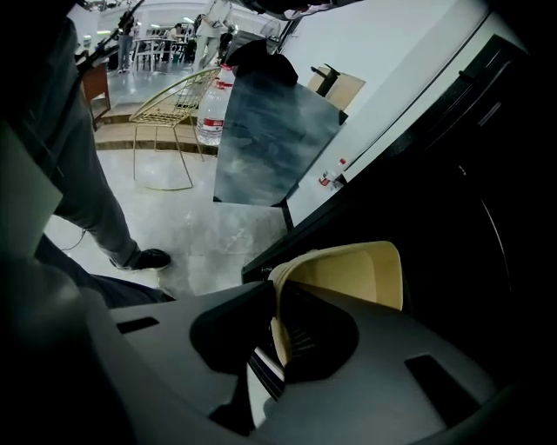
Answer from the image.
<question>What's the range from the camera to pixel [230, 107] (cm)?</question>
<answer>39.2 centimeters</answer>
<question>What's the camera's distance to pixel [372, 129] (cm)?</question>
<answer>55.1 centimeters</answer>
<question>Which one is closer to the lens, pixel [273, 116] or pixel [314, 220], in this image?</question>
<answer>pixel [314, 220]</answer>
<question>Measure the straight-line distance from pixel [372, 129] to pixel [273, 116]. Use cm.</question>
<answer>55.3 centimeters</answer>
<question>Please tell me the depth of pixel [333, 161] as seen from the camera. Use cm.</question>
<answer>71.8 centimeters</answer>
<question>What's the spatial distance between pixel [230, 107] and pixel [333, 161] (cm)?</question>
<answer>61.5 centimeters</answer>
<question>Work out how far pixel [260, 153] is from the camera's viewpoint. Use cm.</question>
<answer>62.4 centimeters</answer>
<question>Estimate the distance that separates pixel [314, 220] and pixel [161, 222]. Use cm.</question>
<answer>89.9 centimeters</answer>
